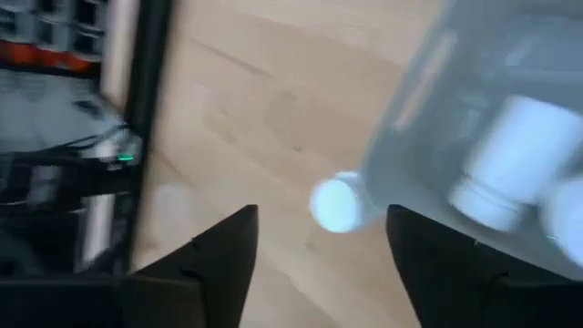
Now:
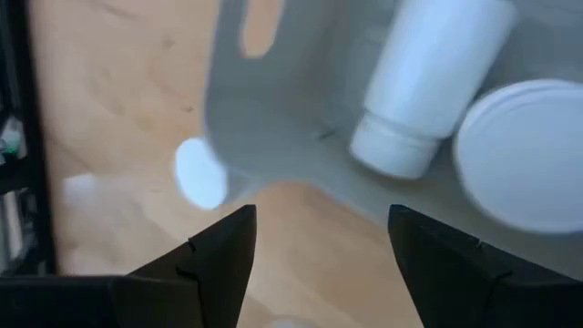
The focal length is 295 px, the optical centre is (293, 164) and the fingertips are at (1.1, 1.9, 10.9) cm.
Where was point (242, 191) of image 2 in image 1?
[364, 220]
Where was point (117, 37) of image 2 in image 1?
[243, 85]
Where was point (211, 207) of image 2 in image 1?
[341, 229]
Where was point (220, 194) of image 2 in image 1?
[351, 220]
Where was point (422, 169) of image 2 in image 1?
[511, 226]
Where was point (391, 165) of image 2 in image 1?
[486, 218]
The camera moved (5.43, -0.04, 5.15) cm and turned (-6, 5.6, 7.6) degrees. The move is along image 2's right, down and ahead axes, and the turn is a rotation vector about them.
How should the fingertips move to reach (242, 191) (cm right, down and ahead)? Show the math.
In image 1: (364, 220)
Lens distortion: small
Without the rotation = (364, 220) rotated by (6, -5.6, -7.6) degrees = (338, 180)
Shift in x = 338 - 242 = 96 px
Pixels from centre = 338 - 293 = 45 px
Depth = (focal length · move right - pixels from centre · move ahead) / shift = (295 · 5.43 - 45 · 5.15) / 96 = (1601.85 - 231.75) / 96 = 1370.1 / 96 = 14.3 cm
Right of the camera = (x - centre x) · depth / focal length = (242 - 293) · 14.3 / 295 = -2.5 cm
Down from the camera = (y - centre y) · depth / focal length = (191 - 164) · 14.3 / 295 = 1.3 cm
From the fingertips = (right, down, depth) - fingertips = (-2.5, 1.3, 14.3) - (1.1, 1.9, 10.9) = (-3.6, -0.6, 3.4) cm
Between the fingers? no
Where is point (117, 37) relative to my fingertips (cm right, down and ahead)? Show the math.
In image 1: (243, 85)
Lens distortion: small
Without the rotation = (243, 85) rotated by (6, -5.6, -7.6) degrees = (198, 58)
Shift in x = 198 - 117 = 81 px
Pixels from centre = 198 - 293 = -95 px
Depth = (focal length · move right - pixels from centre · move ahead) / shift = (295 · 5.43 - (-95) · 5.15) / 81 = (1601.85 - (-489.25)) / 81 = 2091.1 / 81 = 25.8 cm
Right of the camera ≈ -15.6 cm
Down from the camera ≈ -11.2 cm
From the fingertips = (right, down, depth) - fingertips = (-15.6, -11.2, 25.8) - (1.1, 1.9, 10.9) = (-16.7, -13.1, 14.9) cm
Between the fingers? no
